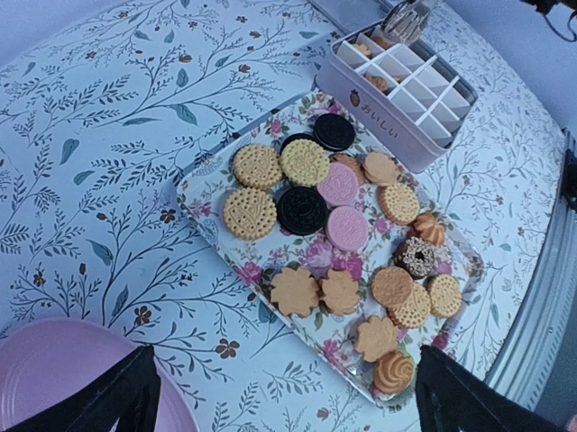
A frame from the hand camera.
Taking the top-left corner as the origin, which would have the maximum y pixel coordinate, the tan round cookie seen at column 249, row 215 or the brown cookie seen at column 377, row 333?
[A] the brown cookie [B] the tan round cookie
A
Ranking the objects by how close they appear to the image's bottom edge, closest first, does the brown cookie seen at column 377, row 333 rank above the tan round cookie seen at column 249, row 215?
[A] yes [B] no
A
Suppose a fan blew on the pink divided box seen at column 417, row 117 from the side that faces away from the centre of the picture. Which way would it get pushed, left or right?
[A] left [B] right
A
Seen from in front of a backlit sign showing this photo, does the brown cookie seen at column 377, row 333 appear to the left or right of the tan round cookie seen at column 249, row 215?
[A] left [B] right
B
